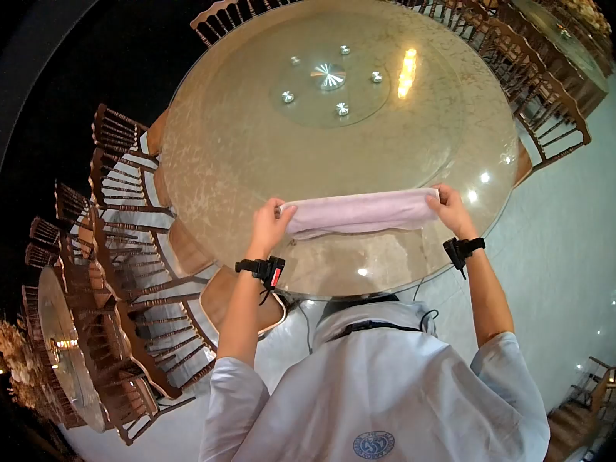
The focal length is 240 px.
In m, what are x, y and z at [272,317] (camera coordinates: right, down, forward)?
(-0.158, 0.381, 0.991)

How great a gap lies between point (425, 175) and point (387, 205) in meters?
0.308

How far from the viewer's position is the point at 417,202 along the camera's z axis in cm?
48.6

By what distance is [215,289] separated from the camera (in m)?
1.038

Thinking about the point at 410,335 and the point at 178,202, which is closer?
the point at 410,335

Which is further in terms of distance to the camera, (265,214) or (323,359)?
(265,214)

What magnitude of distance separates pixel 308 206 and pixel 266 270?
0.546ft

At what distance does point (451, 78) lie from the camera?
705 millimetres

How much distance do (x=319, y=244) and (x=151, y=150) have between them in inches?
54.65

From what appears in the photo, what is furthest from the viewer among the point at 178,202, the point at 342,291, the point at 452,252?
the point at 178,202

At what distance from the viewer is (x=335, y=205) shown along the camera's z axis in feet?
1.696

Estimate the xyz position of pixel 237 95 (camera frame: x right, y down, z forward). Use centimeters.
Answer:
(-29.6, -55.3, 83.0)

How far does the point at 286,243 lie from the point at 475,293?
53.1cm

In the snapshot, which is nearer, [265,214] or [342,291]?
[265,214]

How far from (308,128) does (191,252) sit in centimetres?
85.9

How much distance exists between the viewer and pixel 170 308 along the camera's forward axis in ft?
4.891

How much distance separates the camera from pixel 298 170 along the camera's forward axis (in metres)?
0.758

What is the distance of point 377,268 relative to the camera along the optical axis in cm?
66.3

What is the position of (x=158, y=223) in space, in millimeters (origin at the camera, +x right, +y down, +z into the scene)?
(-1199, -52, 1625)

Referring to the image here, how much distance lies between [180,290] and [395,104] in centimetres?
171.6

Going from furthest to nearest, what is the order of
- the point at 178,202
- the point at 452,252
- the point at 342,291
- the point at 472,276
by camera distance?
the point at 178,202, the point at 342,291, the point at 452,252, the point at 472,276

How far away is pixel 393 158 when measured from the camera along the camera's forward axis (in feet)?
2.375

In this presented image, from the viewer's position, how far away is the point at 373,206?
0.514m
